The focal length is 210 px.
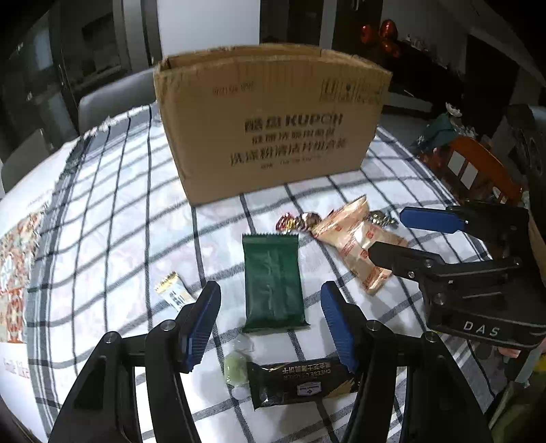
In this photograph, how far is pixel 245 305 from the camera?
0.555 feet

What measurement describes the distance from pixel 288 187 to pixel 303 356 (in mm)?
184

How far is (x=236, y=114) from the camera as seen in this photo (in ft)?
0.495

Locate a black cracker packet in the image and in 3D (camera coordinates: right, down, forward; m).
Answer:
[300,381], at (0.022, 0.111, 0.126)

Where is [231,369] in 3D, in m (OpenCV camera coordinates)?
(-0.029, 0.103, 0.130)

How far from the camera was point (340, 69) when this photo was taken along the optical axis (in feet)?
0.445

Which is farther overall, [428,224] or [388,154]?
[388,154]

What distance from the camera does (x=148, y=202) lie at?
0.757 ft

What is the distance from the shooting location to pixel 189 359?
0.212 feet

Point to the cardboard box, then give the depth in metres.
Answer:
(273,136), 0.182 metres

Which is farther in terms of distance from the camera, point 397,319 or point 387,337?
point 397,319

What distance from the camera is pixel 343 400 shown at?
0.122 meters

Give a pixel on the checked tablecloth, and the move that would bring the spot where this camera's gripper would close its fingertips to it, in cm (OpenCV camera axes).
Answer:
(113, 211), offset (-21.0, -6.2, 9.2)

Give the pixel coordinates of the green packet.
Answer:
(273, 283)

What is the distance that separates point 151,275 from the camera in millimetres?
179

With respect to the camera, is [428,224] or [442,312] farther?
[428,224]

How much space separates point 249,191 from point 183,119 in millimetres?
118

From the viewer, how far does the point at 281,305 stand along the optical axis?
0.524ft

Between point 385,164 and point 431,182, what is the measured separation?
9.9cm

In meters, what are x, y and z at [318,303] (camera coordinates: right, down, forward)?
(0.042, 0.062, 0.172)

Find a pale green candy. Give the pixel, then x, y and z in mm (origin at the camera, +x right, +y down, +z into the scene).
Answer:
(235, 367), at (-26, 101, 131)

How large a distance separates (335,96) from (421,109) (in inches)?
136.47
